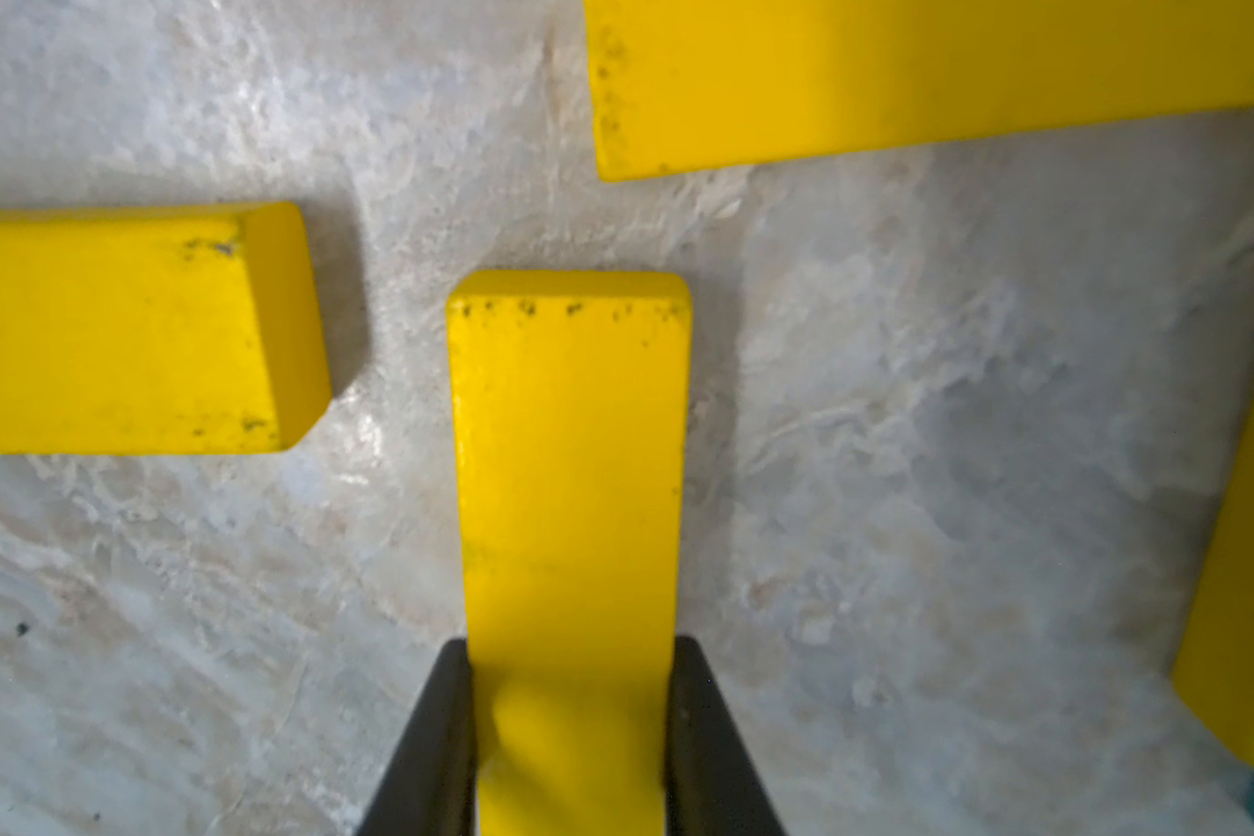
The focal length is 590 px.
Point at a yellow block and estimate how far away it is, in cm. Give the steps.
Location: (54, 329)
Edge pixels: (42, 212), (51, 452)
Apparent size = √((51 − 42)² + (452 − 212)²) = 240 px
Real size ≈ 3.0 cm
Depth = focal length × real size / apparent size = 590 × 3.0 / 240 = 7.4 cm
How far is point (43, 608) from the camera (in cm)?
10.8
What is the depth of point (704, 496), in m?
0.10
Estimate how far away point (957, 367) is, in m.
0.09
